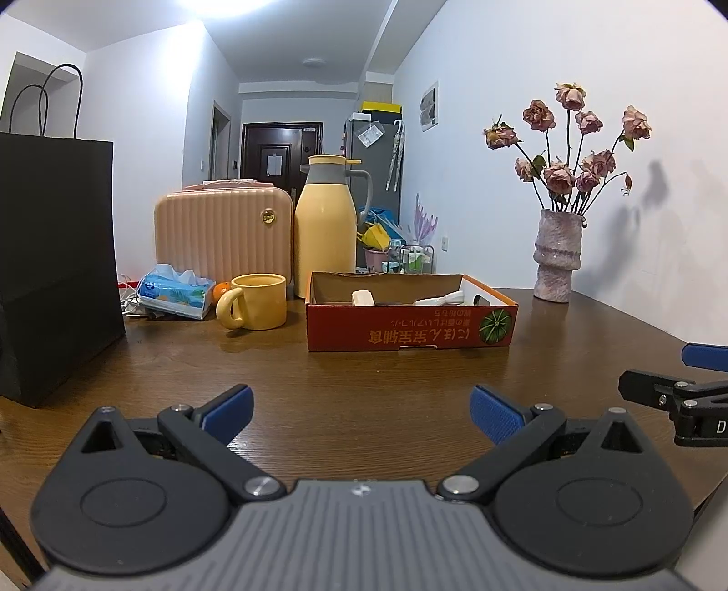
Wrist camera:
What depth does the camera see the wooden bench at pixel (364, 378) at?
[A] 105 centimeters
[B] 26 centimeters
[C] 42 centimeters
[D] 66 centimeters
C
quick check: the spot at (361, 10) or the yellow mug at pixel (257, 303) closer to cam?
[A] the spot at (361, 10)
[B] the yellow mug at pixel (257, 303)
B
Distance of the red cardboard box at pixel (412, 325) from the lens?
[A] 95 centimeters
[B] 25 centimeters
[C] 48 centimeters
C
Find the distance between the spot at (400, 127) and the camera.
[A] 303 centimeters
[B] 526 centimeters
A
